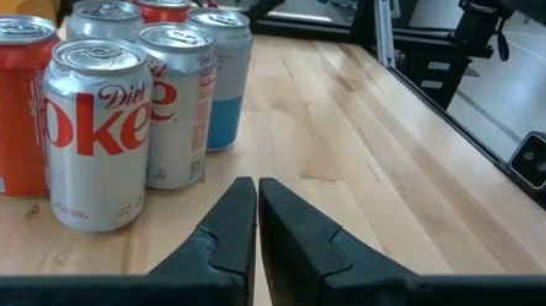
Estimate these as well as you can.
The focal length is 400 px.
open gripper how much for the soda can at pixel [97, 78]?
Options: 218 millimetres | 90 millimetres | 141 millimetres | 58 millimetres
58 millimetres
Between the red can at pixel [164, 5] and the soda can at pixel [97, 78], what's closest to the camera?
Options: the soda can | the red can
the soda can
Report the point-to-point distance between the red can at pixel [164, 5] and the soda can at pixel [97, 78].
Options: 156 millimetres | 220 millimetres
156 millimetres
